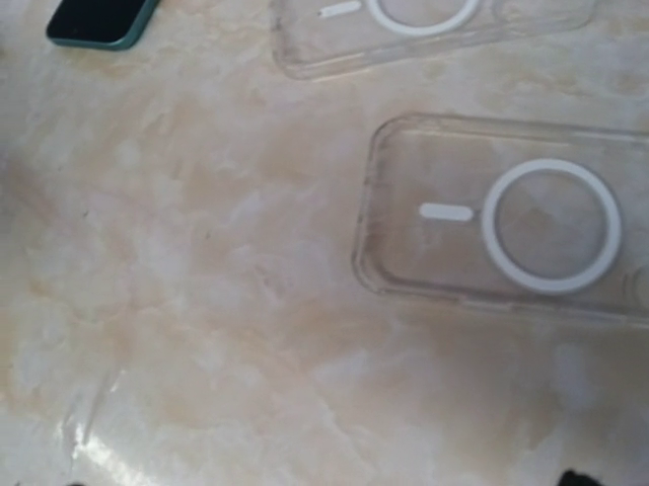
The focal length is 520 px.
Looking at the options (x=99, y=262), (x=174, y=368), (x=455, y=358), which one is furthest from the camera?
(x=99, y=262)

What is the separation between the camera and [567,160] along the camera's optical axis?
0.651 feet

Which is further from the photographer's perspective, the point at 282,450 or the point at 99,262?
the point at 99,262

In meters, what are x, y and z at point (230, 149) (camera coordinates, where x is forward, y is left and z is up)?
(0.239, 0.042, 0.044)

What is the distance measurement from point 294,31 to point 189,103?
0.06 meters

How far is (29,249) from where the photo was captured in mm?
257

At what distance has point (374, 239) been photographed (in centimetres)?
21.1

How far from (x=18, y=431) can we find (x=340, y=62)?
243 mm

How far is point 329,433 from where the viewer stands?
0.20 meters

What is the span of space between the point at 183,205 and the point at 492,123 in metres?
0.14

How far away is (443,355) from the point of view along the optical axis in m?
0.19

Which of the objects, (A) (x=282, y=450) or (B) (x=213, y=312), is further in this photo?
(B) (x=213, y=312)

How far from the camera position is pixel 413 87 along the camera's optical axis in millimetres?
224

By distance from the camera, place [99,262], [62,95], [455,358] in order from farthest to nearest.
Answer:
[62,95]
[99,262]
[455,358]

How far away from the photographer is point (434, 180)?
0.691ft

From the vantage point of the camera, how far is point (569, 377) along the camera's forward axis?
17.8cm

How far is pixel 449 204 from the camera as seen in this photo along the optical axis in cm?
20.6

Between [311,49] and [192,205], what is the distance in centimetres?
9.5

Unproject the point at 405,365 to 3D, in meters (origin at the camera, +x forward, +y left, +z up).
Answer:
(0.195, -0.033, -0.047)

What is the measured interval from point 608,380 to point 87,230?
9.62 inches

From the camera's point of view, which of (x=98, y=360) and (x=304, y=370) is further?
(x=98, y=360)

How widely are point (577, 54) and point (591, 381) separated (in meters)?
0.14

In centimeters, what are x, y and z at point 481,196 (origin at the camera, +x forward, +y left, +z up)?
(20.4, -6.5, 1.9)
